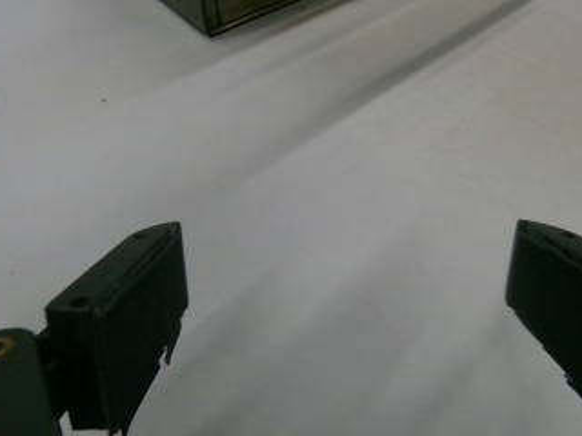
How far is the point at (359, 238) from where the picture was taken, in cm? Looks like 14.1cm.
Depth order question: does the point at (190, 355) come after the point at (248, 53) going away from the camera? Write 1 for yes and 0 for no. 0
Please report the distance between the lens and the point at (162, 155). I need it in cm. 16.1cm, roughly.
